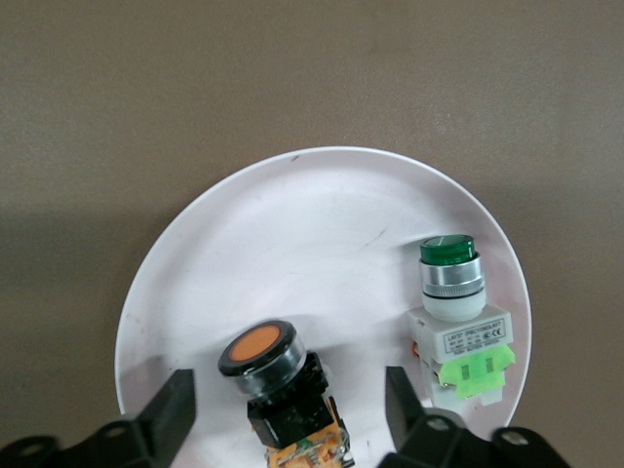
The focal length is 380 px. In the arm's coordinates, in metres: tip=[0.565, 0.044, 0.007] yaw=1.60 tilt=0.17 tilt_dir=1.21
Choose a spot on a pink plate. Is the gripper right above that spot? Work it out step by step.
Pink plate: pixel (293, 224)
Going straight down, the gripper lands at: (291, 381)
Gap right in the image ≈ 0.005 m
Gap up in the image ≈ 0.067 m
Image right, in the arm's axes = (cos(yaw), sin(yaw)) = (cos(1.60), sin(1.60)) = (-0.029, 1.000)
Image up, in the arm's axes = (-sin(yaw), cos(yaw)) = (-1.000, -0.029)
Move = gap right × image right + gap up × image up = 0.005 × (-0.029, 1.000) + 0.067 × (-1.000, -0.029) = (-0.067, 0.003) m
Goal = tip + move = (0.565, 0.044) + (-0.067, 0.003) = (0.498, 0.047) m
Length of the move = √((-0.067)² + 0.003²) = 0.067 m
Lined up (within 0.02 m)? 0.067 ≥ 0.02, so no
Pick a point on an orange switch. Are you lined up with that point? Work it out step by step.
Orange switch: pixel (278, 378)
Going straight down, the gripper lands at: (291, 381)
Gap right in the image ≈ -0.006 m
Gap up in the image ≈ 0.009 m
Image right, in the arm's axes = (cos(yaw), sin(yaw)) = (cos(1.60), sin(1.60)) = (-0.029, 1.000)
Image up, in the arm's axes = (-sin(yaw), cos(yaw)) = (-1.000, -0.029)
Move = gap right × image right + gap up × image up = -0.006 × (-0.029, 1.000) + 0.009 × (-1.000, -0.029) = (-0.009, -0.006) m
Goal = tip + move = (0.565, 0.044) + (-0.009, -0.006) = (0.556, 0.038) m
Length of the move = √((-0.009)² + (-0.006)²) = 0.011 m
Lined up (within 0.02 m)? 0.011 < 0.02, so yes
